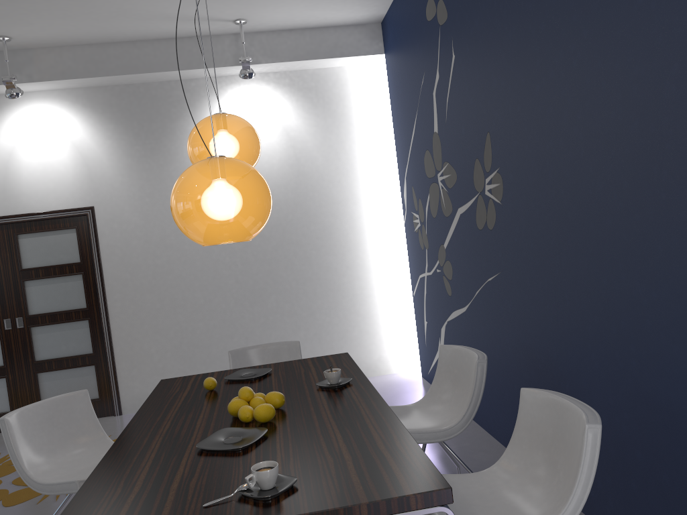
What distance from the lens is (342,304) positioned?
6.11m

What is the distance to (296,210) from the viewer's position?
6022 mm

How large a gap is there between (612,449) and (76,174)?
16.9ft

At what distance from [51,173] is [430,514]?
5.03 metres

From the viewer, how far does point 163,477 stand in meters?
1.97

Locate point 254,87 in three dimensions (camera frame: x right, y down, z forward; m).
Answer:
(-0.89, -1.70, 5.94)

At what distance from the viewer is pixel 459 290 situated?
4410 mm

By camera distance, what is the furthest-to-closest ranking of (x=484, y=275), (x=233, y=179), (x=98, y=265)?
(x=98, y=265), (x=484, y=275), (x=233, y=179)

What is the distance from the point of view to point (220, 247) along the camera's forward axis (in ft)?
19.5

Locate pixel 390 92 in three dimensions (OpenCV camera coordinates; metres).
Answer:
(0.45, -1.60, 5.77)

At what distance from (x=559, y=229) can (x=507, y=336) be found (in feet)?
3.32

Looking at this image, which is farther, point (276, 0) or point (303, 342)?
point (303, 342)

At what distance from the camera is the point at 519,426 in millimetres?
2406

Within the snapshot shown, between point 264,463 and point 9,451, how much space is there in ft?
6.15

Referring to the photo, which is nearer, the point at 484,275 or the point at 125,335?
the point at 484,275

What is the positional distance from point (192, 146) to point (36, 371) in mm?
4044

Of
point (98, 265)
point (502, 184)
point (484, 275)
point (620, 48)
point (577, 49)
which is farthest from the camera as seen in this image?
point (98, 265)

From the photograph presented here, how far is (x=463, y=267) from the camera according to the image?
14.0ft

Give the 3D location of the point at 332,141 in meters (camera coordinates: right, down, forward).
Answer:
(-0.11, -1.18, 6.05)

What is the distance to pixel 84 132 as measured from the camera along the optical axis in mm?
5731

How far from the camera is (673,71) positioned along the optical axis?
1947 millimetres

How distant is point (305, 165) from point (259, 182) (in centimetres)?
403
